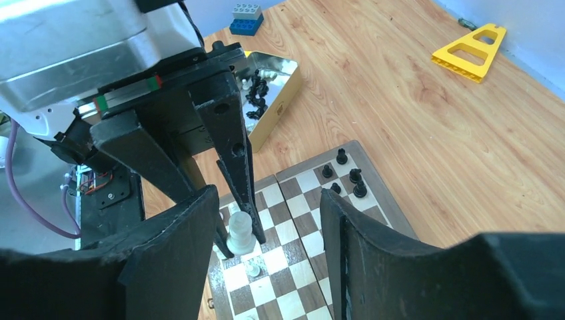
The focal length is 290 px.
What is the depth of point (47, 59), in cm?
7.5
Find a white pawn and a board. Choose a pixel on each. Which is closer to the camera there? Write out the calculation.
White pawn: at (242, 240), depth ≈ 17.9 cm
Board: at (287, 293), depth ≈ 37.4 cm
Compare the depths: 17.9 < 37.4
Answer: white pawn
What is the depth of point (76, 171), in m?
0.588
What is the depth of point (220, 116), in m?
0.136
